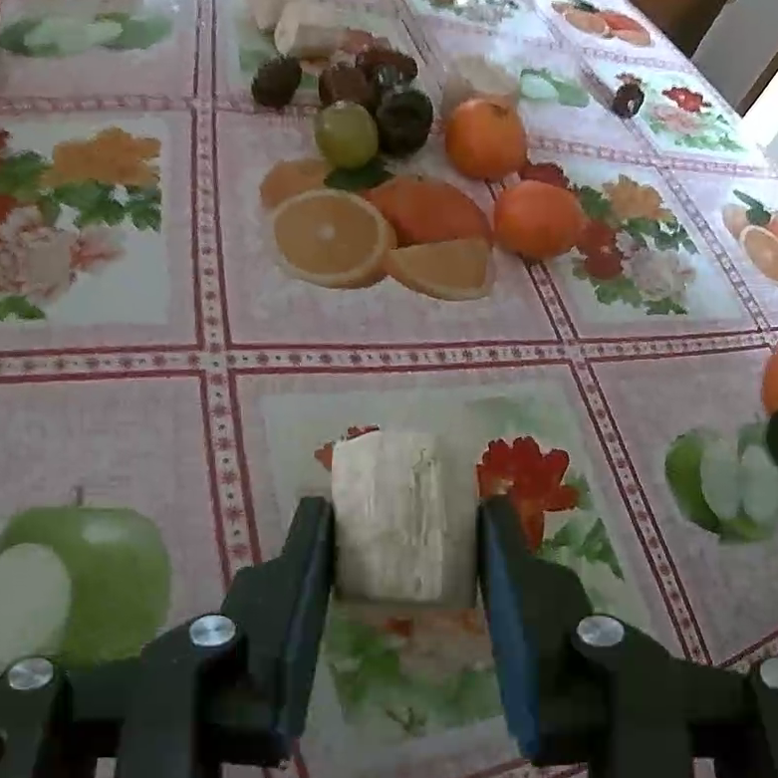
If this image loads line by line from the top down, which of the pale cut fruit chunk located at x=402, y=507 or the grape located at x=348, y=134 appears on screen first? the grape
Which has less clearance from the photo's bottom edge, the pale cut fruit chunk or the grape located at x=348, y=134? the pale cut fruit chunk
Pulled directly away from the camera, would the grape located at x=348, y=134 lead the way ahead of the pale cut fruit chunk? yes
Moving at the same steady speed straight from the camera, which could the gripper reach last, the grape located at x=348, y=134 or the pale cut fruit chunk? the grape
